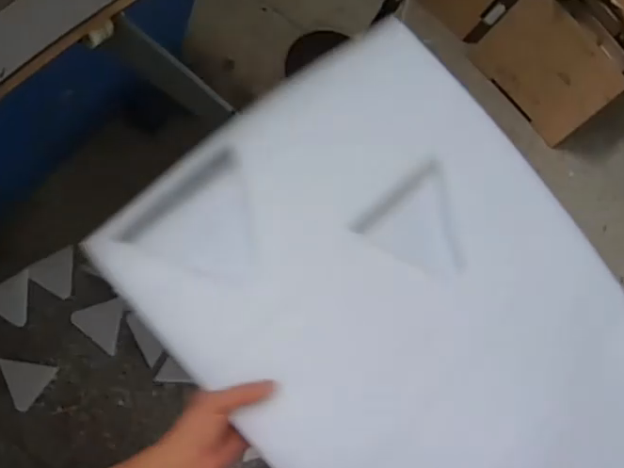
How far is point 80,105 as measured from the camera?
1562 mm

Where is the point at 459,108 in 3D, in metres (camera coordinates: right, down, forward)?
(0.198, -0.166, 0.737)

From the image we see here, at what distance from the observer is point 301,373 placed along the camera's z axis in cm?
56.7

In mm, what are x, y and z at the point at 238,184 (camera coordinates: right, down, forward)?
(-79, -53, 624)

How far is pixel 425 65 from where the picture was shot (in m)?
0.75

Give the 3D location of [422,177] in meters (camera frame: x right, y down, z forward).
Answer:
(0.135, -0.069, 0.689)

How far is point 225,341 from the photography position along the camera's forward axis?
22.07 inches

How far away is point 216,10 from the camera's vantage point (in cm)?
192.4

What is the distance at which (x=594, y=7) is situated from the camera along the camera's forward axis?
191.1cm

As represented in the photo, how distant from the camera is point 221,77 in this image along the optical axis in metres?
1.80

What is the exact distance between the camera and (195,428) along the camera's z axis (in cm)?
51.8

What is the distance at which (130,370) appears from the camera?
143.7 cm
